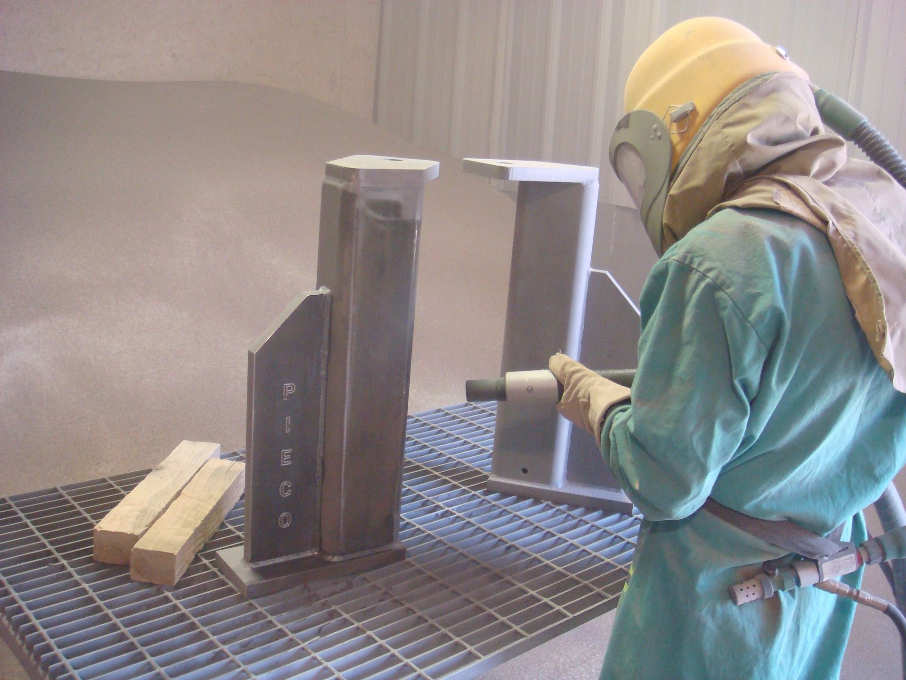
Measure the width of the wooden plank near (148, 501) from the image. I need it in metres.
I'd say 0.074 m.
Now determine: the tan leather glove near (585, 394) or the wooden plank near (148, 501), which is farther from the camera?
Farther: the wooden plank
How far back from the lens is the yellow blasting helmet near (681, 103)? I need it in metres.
The depth is 2.013 m.
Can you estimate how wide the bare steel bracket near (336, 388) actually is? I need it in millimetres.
I'd estimate 304 mm.
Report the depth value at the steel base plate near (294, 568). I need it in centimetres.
236.9 cm or so.
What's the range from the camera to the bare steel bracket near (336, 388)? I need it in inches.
Around 92.8 in.
